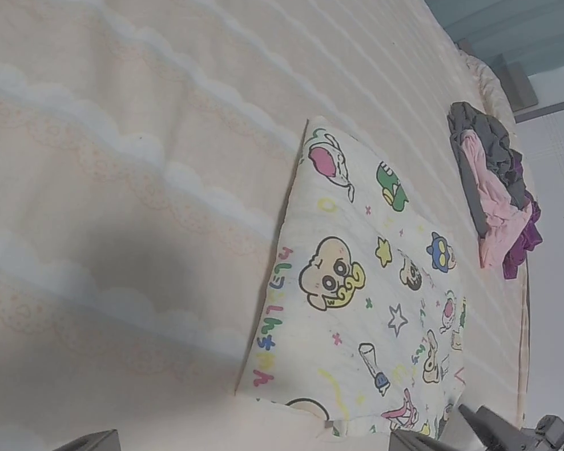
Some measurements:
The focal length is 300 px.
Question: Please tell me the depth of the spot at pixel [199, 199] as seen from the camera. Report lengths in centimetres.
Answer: 16.3cm or so.

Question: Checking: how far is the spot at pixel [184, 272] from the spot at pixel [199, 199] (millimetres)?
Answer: The distance is about 43mm.

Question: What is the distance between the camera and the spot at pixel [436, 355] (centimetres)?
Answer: 25.6cm or so.

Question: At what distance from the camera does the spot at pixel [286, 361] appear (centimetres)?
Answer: I'd estimate 14.3cm.

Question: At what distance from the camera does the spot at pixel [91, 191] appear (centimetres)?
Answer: It's roughly 12.3cm from the lens.

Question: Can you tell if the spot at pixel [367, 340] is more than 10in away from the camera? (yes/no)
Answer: No

